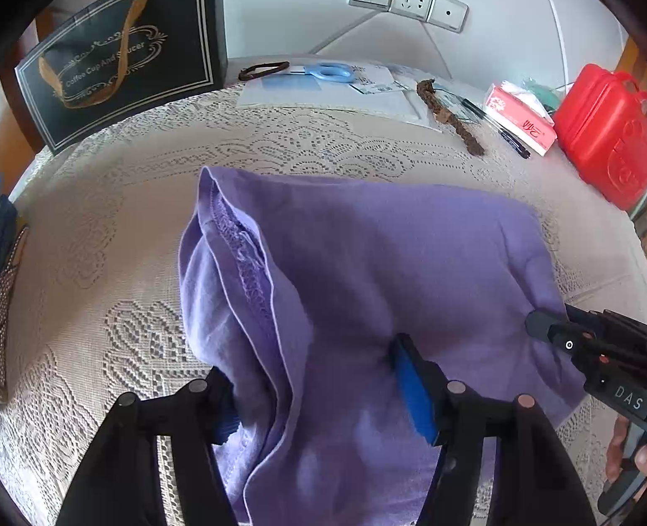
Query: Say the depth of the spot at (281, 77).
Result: Roughly 246 millimetres.
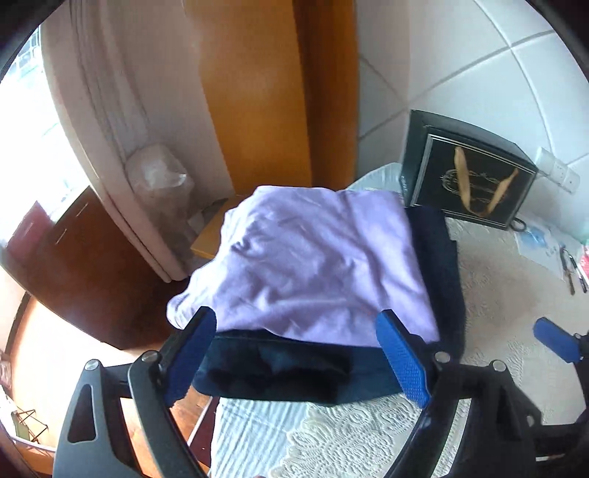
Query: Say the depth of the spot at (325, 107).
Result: Roughly 503 millimetres.
